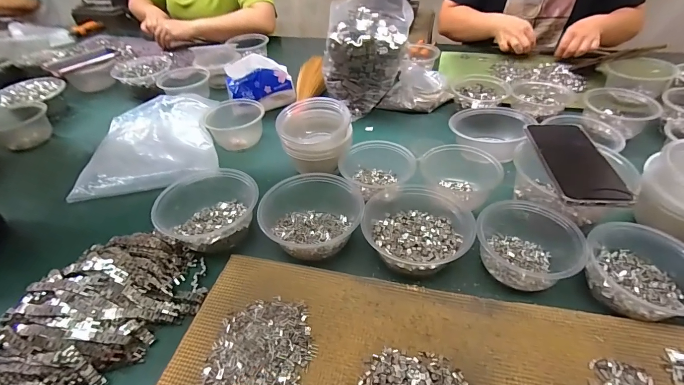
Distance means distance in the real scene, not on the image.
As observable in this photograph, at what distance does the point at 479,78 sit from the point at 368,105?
9.27 inches

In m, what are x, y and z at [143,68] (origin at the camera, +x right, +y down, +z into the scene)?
(-0.486, -0.304, 0.824)

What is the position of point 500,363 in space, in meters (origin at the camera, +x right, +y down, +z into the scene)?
(0.158, 0.171, 0.336)

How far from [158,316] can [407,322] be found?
282mm

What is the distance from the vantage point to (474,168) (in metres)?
0.573

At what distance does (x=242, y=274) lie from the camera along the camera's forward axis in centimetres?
42.4

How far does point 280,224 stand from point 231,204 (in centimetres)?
10.5

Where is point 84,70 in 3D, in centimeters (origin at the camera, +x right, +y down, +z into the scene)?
(-61.7, -29.2, 80.7)

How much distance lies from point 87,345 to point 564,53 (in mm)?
1046

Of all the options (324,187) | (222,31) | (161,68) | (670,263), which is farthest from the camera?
(222,31)

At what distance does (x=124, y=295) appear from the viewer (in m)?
0.378

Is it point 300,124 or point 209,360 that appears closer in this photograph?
point 209,360

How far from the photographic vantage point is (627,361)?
1.079ft

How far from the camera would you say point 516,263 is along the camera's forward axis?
410 mm

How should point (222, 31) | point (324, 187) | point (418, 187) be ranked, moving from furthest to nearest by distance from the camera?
1. point (222, 31)
2. point (324, 187)
3. point (418, 187)

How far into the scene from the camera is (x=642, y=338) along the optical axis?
0.346 metres

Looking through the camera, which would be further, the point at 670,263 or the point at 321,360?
the point at 670,263

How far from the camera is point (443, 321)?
37.5 centimetres

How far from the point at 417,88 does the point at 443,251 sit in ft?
1.411

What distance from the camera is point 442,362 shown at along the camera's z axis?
0.337 m

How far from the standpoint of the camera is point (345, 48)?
0.649 meters

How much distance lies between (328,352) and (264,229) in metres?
0.163

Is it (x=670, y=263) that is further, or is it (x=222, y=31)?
(x=222, y=31)
